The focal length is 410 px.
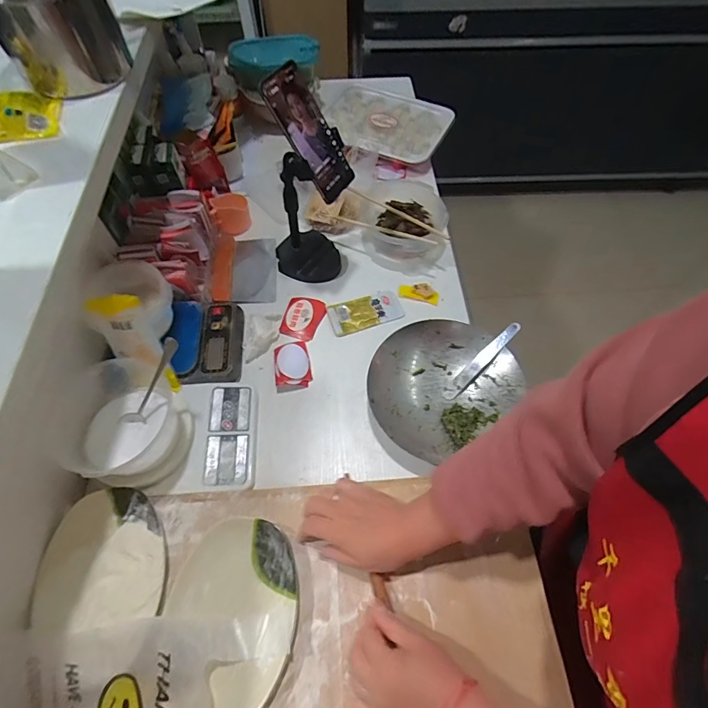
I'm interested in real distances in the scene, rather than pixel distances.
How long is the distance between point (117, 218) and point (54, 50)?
0.777 feet

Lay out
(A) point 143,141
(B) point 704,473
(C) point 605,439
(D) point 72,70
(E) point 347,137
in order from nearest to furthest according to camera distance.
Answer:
1. (B) point 704,473
2. (C) point 605,439
3. (D) point 72,70
4. (A) point 143,141
5. (E) point 347,137

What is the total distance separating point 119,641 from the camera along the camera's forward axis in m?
0.419

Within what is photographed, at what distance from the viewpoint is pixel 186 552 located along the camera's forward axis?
499 millimetres

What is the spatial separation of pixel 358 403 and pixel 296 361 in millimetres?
118

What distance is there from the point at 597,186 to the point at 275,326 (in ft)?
6.754

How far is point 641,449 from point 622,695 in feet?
0.491

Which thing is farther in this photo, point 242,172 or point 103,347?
point 242,172

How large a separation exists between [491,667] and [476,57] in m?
1.741

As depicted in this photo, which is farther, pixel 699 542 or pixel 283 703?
pixel 283 703

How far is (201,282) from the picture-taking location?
0.691m

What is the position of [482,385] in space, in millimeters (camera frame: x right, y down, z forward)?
(194, 48, 620)

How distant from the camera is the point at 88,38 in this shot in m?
0.499

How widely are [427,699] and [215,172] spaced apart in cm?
85.2

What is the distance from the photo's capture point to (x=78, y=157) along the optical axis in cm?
45.7

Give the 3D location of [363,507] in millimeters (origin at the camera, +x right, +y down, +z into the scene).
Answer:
(11, 179, 479)

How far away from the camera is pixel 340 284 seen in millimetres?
733

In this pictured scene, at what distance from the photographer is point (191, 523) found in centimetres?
51.7

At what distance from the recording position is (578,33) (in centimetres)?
140.7

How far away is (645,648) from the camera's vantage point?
0.235 meters

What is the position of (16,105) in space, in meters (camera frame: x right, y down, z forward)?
(-0.397, -0.292, 0.482)

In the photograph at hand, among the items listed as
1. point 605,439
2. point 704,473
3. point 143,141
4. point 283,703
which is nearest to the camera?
point 704,473

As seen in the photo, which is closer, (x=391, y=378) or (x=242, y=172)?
(x=391, y=378)
